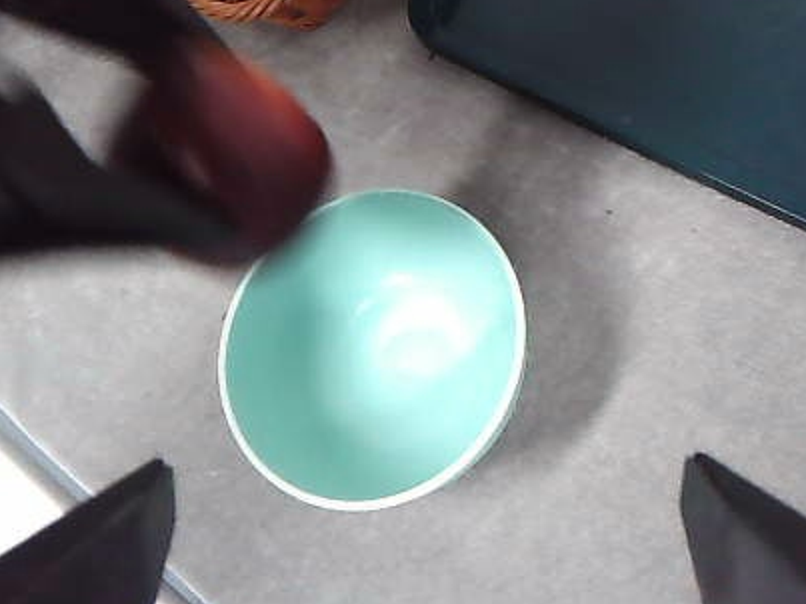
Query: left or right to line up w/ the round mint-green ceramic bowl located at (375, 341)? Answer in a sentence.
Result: The round mint-green ceramic bowl located at (375, 341) lies to the gripper's left.
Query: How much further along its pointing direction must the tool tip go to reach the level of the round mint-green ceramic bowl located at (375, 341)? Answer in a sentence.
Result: Ignoring sideways offset, the round mint-green ceramic bowl located at (375, 341) is ahead of the fingertips along the approach axis by 246 mm.
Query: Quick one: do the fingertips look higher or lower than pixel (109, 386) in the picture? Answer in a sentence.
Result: In the picture, the fingertips appear lower than pixel (109, 386).
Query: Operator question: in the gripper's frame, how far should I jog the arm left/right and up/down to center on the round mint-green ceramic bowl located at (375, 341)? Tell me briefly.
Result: Go 23 mm left and 97 mm down.
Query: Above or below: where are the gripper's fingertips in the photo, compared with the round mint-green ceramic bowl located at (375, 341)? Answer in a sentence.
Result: The gripper's fingertips appear below the round mint-green ceramic bowl located at (375, 341) in the photo.
